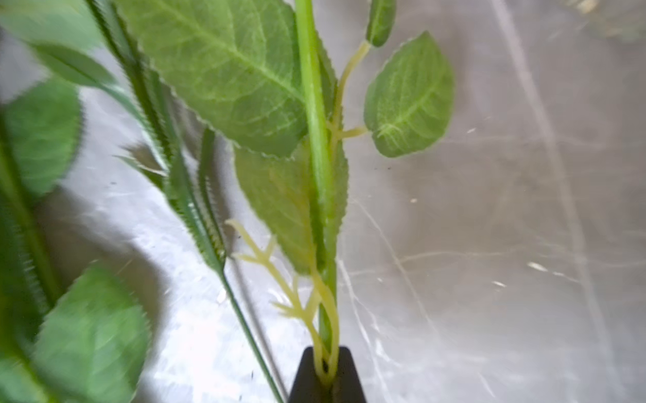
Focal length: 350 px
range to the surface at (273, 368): 6 in.
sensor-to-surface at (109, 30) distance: 5 in.
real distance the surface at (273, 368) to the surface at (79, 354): 3 in.
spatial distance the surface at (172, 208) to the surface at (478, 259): 5 in.
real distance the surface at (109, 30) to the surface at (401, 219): 5 in.
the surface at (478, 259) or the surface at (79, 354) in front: The surface at (79, 354).
